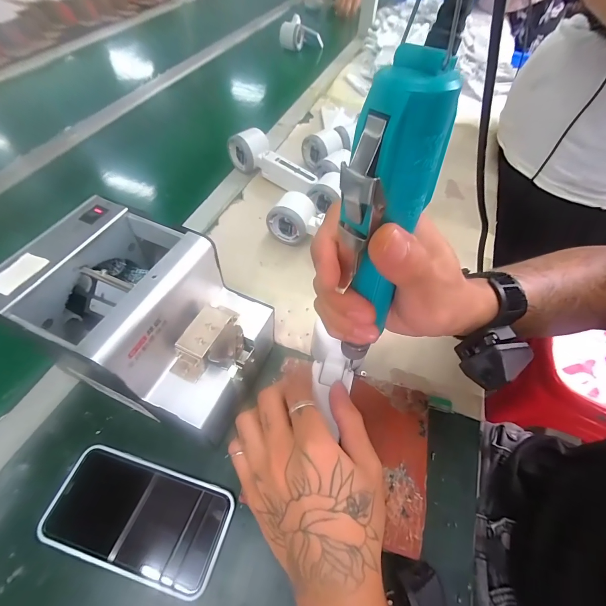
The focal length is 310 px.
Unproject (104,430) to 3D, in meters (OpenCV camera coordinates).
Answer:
(-0.192, 0.124, 0.304)

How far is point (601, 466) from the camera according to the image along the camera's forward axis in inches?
13.15

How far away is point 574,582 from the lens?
0.312m

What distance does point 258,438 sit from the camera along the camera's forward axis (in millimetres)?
233

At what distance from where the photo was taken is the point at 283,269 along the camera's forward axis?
0.434m

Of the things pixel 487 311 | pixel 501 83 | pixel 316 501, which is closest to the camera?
pixel 316 501

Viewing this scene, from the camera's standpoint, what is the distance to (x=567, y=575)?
1.041 ft

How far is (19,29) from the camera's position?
822 millimetres

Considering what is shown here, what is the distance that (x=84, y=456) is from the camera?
27.9 cm

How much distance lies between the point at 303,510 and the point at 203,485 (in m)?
0.120

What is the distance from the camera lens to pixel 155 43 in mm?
1130

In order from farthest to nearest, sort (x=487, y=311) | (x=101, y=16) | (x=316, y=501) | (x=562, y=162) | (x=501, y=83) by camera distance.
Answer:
(x=101, y=16), (x=501, y=83), (x=562, y=162), (x=487, y=311), (x=316, y=501)

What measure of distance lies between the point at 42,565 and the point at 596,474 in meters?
0.523

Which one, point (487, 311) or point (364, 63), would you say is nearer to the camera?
point (487, 311)

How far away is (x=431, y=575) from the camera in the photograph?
0.699 feet

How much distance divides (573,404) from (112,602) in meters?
0.804

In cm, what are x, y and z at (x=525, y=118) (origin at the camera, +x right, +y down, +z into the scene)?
(36.0, -29.9, 50.8)

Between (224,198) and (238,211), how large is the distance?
0.121ft

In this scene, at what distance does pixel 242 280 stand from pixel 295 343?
0.368 feet

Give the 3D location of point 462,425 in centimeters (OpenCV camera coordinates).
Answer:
(16.5, 12.6, 32.4)

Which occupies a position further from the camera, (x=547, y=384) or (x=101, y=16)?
(x=101, y=16)

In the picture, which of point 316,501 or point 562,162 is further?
point 562,162

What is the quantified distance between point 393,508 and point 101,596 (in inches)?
8.96
